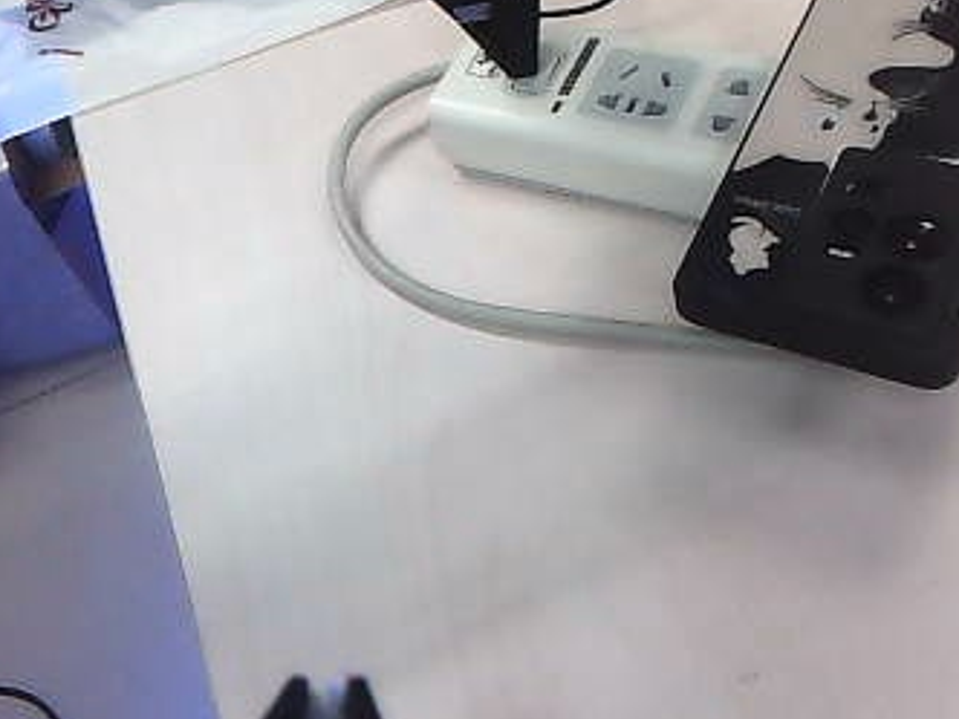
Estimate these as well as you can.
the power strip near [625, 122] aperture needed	5.9 cm
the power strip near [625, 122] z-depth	44.4 cm
